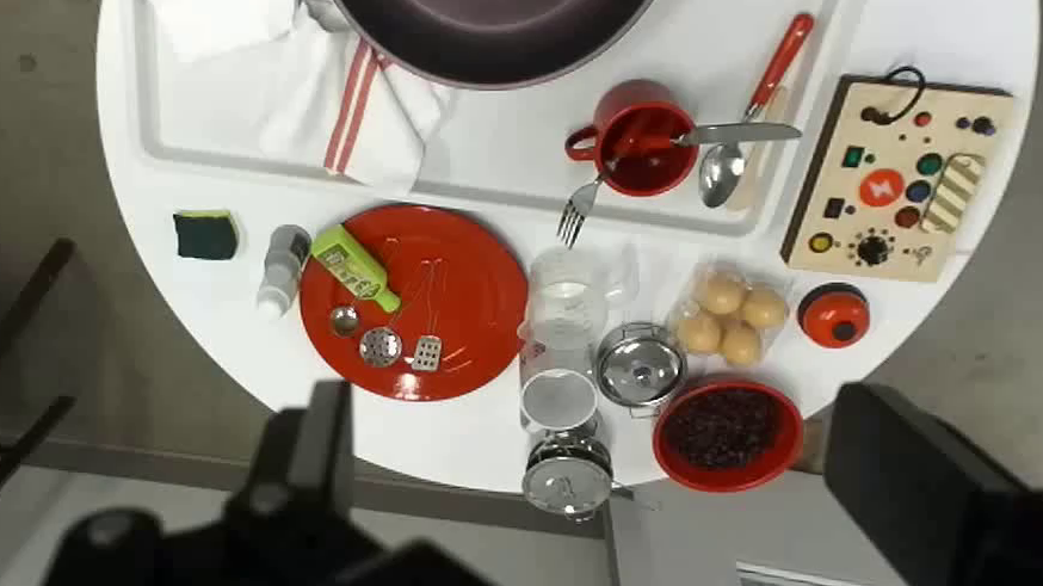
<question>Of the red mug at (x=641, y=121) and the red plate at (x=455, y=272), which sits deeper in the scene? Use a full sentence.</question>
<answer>Ranking the red mug at (x=641, y=121) and the red plate at (x=455, y=272) by depth, the farther comes out as the red plate.</answer>
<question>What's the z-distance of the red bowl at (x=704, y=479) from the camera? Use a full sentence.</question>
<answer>Along the camera's viewing axis, the red bowl at (x=704, y=479) is 96.8 centimeters out.</answer>
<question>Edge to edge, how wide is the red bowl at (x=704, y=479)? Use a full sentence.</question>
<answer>From the image, the width of the red bowl at (x=704, y=479) is estimated at 15.5 centimeters.</answer>
